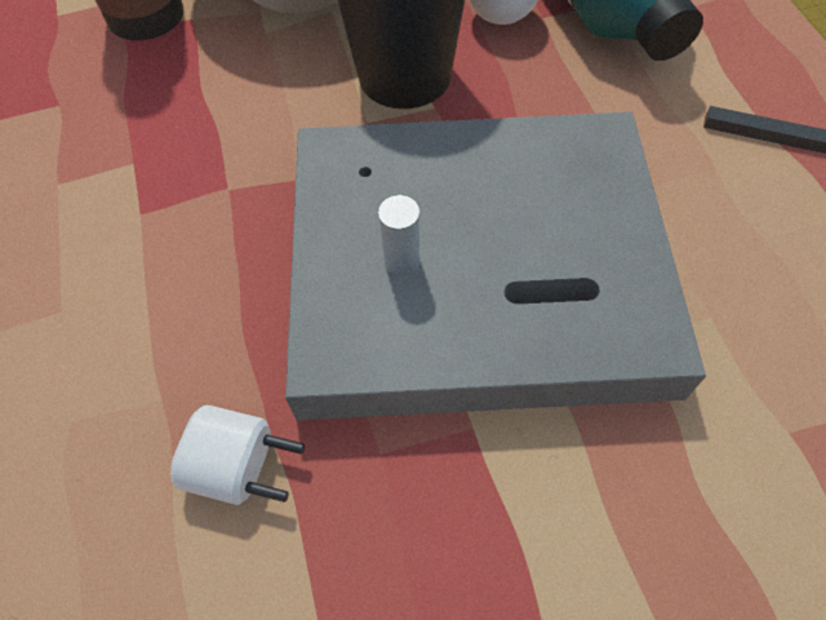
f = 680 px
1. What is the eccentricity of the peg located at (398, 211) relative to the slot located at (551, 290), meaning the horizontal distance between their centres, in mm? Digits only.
64
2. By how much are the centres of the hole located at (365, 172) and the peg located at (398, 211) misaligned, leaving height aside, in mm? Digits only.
52
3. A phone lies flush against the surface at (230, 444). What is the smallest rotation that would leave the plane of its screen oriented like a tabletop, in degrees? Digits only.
0
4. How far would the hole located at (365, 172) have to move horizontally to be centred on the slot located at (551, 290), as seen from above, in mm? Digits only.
102
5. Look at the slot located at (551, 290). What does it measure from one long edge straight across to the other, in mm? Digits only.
11
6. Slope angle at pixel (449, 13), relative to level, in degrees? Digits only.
83
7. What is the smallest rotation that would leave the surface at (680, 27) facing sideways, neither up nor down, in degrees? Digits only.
0
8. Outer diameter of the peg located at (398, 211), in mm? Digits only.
15
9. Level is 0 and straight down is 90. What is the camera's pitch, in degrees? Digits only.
61
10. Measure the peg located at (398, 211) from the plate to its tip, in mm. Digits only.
34
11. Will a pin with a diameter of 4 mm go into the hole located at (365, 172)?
yes
